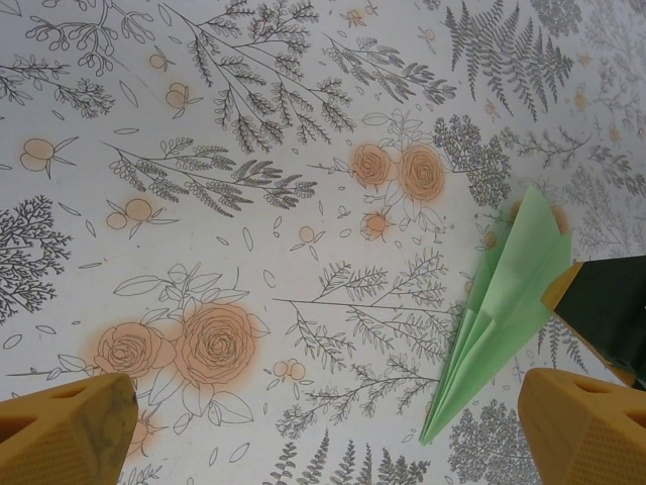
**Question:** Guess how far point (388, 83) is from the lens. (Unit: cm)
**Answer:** 26.6 cm

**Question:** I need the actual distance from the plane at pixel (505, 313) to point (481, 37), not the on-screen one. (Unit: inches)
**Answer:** 8.5 in

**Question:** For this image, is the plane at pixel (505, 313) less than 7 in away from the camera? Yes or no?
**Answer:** no

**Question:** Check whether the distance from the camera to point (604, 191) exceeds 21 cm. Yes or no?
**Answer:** yes

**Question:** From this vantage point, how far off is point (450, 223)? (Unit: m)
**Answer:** 0.282 m

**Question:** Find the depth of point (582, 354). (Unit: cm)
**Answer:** 34.2 cm

